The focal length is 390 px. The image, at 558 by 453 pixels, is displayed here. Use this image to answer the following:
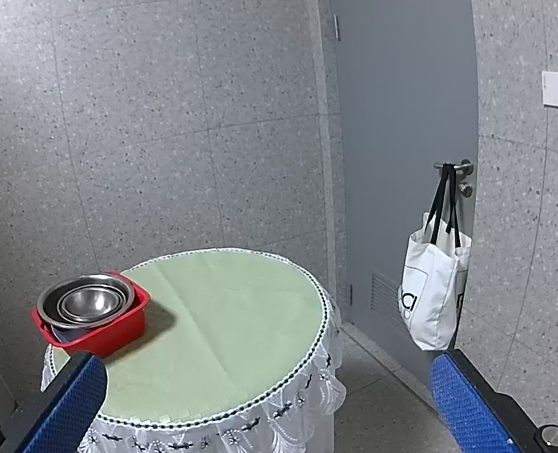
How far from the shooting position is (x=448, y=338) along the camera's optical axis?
1.469 metres

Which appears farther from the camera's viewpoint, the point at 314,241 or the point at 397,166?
the point at 314,241

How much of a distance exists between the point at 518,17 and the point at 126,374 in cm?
138.2

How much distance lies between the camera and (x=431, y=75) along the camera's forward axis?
137.4 cm

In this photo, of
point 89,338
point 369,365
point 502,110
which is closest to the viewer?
point 89,338

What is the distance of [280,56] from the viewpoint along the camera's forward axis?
1.861 m

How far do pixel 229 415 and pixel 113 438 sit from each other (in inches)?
8.40

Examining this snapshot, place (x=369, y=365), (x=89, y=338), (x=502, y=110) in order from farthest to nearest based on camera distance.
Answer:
(x=369, y=365)
(x=502, y=110)
(x=89, y=338)

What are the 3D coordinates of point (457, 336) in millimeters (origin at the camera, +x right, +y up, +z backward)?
(746, -447, -1470)

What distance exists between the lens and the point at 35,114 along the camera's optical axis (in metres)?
1.426

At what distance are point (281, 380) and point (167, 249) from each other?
1.345 meters

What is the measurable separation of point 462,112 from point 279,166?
1009mm

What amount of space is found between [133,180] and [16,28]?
0.922 metres

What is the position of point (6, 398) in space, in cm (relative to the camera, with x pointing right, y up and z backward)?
(-147.2, -92.0, -160.6)

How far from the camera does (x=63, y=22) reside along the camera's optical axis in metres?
1.360

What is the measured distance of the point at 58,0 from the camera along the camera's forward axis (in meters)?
1.315

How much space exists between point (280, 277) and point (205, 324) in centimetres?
25.5

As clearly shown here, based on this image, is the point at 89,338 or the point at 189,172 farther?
the point at 189,172

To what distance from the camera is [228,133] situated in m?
1.851

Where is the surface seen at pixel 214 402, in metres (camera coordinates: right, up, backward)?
(-0.107, -0.296, -0.609)

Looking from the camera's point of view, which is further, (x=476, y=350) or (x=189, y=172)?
(x=189, y=172)

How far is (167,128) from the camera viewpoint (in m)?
1.714

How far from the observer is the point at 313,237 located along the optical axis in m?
2.259
